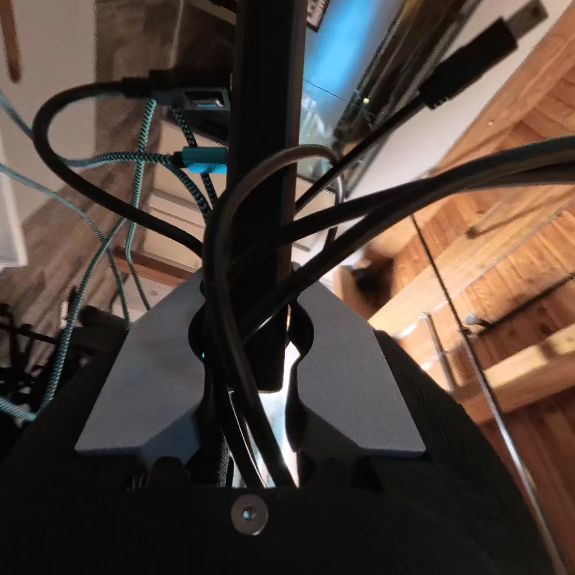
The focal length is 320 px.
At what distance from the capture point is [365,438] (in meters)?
0.067

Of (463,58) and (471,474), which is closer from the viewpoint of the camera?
(471,474)

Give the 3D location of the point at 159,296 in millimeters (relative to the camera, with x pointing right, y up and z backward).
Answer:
(-1840, -136, -4277)

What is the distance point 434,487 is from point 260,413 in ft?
0.129

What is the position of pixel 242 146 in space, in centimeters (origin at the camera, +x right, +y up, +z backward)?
(-1.6, 4.7, -10.6)

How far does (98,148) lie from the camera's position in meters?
2.117

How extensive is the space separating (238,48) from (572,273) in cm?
319.8

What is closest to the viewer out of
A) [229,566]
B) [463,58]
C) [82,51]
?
[229,566]

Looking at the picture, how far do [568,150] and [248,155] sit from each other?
8.0cm

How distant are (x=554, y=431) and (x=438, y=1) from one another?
354.7 cm

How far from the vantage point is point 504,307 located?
9.623ft

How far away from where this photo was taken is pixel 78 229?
222.4 cm

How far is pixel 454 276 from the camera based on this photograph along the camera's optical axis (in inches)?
130.31

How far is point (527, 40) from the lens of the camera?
122.75 inches

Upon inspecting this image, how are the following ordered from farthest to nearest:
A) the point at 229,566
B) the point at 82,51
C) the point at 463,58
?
the point at 82,51 → the point at 463,58 → the point at 229,566

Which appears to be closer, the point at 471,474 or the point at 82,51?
the point at 471,474

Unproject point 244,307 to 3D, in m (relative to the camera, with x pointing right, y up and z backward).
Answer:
(-0.016, -0.007, -0.105)

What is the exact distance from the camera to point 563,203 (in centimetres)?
274.7

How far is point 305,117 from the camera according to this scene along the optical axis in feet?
11.749

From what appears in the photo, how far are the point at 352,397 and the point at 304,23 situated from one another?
0.387 feet

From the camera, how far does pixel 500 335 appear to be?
2.876 metres
